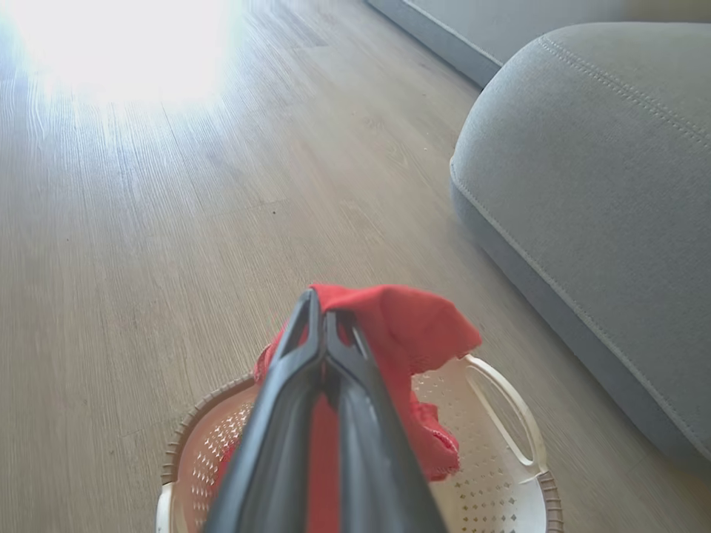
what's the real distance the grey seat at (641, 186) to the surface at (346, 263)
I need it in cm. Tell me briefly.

The straight-line distance between the grey seat at (641, 186) and the surface at (346, 263) is 39.4 cm.

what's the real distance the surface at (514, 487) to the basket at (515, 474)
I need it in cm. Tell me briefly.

The straight-line distance between the surface at (514, 487) and the basket at (515, 474) is 1.2 cm.

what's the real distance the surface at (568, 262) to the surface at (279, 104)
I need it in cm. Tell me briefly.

The straight-line distance between the surface at (568, 262) and the surface at (279, 104) is 72.1 cm.

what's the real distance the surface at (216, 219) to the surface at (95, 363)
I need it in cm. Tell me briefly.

The straight-line distance between the surface at (216, 219) and the surface at (95, 363) is 28.6 cm.

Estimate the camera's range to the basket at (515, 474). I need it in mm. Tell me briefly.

Relative to the camera, the basket at (515, 474) sits at a depth of 339 mm.

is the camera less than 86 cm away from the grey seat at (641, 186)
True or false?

true

